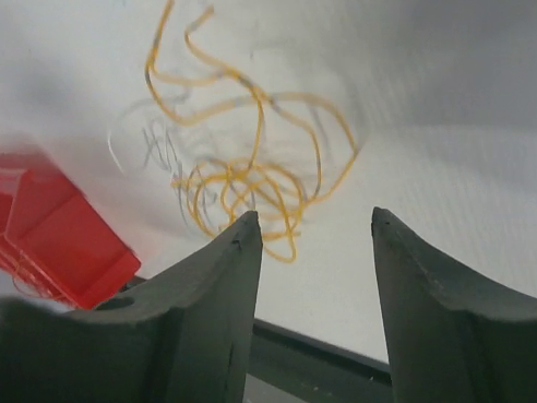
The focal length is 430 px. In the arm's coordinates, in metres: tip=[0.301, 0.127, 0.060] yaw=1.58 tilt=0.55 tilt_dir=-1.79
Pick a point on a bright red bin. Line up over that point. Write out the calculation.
Bright red bin: at (33, 224)
Going straight down, the gripper lands at: (379, 136)
Offset right in the image ~ -0.332 m
Offset up in the image ~ -0.213 m
Image right, in the arm's axes = (cos(yaw), sin(yaw)) = (cos(1.58), sin(1.58)) = (-0.009, 1.000)
Image up, in the arm's axes = (-sin(yaw), cos(yaw)) = (-1.000, -0.009)
Move = offset right * image right + offset up * image up = -0.332 * (-0.009, 1.000) + (-0.213) * (-1.000, -0.009) = (0.216, -0.330) m
New position = tip + move = (0.301, 0.127) + (0.216, -0.330) = (0.517, -0.203) m
Distance to move = sqrt(0.216**2 + (-0.330)**2) = 0.394 m
Already lined up (within 0.02 m)? 0.394 >= 0.02, so no
